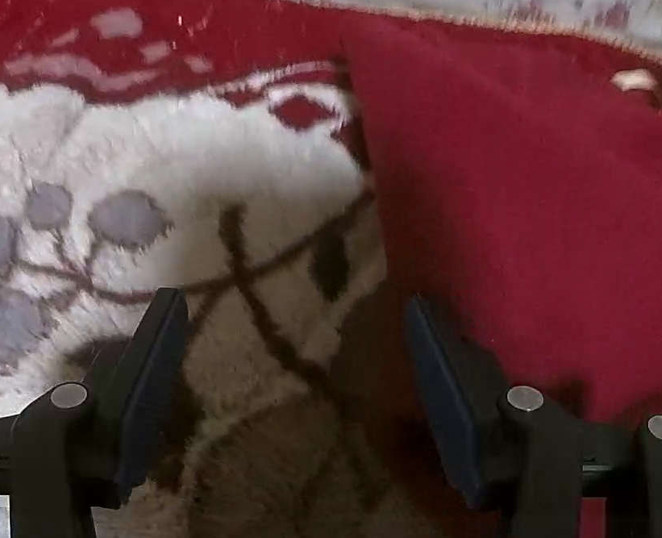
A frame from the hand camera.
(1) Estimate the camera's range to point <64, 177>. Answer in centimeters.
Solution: Depth: 16.1 cm.
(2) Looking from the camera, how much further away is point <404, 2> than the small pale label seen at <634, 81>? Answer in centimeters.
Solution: It's 4.0 cm deeper.
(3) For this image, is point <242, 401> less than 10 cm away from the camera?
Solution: no
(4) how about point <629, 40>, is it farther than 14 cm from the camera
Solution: yes
